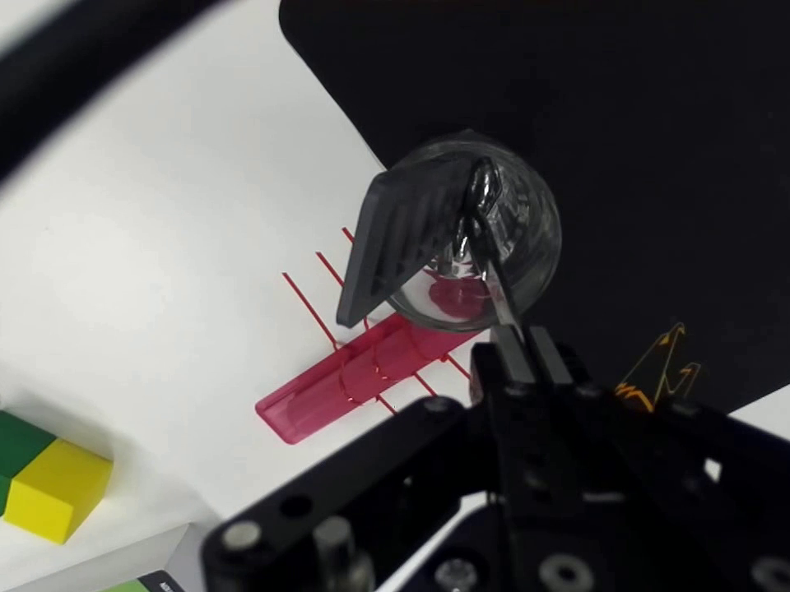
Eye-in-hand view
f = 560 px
Check whether the width of the yellow cube is under 110 millimetres.
A) No
B) Yes
B
What is the depth value of the yellow cube?
A) 422 millimetres
B) 769 millimetres
A
